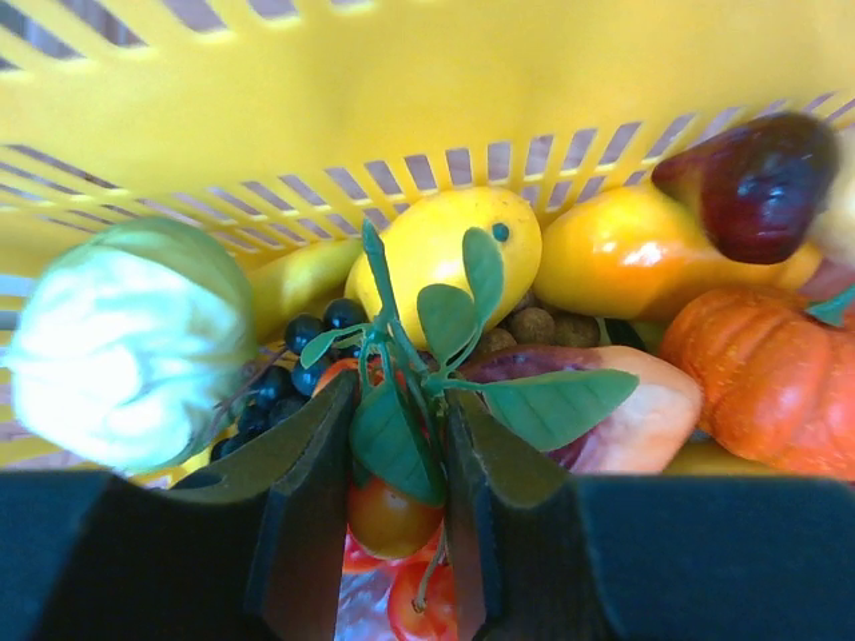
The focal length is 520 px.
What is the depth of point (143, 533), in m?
0.041
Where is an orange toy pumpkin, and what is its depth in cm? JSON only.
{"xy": [770, 359], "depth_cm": 16.3}
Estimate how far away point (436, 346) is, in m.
0.148
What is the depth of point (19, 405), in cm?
17.3
